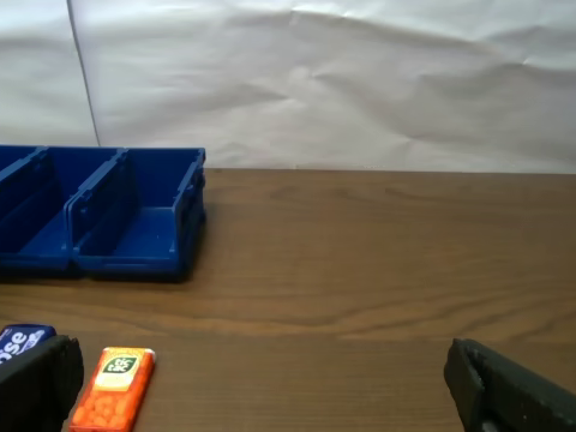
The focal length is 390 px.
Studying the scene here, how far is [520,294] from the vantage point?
384 millimetres

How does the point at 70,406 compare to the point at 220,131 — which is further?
the point at 220,131

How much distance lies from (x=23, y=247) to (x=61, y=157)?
0.12 m

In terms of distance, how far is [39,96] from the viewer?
21.60 inches

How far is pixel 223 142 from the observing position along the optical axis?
0.59m

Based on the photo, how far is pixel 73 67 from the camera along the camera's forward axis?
20.79 inches

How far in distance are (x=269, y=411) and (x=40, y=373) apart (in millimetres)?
216

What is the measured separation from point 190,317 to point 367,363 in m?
0.15

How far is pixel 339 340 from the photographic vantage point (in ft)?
1.06

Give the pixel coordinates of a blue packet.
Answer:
(6, 352)

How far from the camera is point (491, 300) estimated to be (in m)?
0.38

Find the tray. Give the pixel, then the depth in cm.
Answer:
(137,228), 45.3 cm

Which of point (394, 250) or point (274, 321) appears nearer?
point (274, 321)

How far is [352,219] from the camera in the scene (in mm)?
497

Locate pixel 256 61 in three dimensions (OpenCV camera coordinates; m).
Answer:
(-0.044, -0.209, 0.533)

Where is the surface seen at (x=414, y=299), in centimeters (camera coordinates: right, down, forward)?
(11.7, 7.8, 37.1)

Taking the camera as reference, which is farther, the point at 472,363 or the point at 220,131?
the point at 220,131

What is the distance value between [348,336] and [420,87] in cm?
38.9

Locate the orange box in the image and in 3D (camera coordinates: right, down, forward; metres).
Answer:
(114, 384), at (-0.117, 0.114, 0.257)

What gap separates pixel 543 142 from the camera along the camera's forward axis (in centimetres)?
61.3
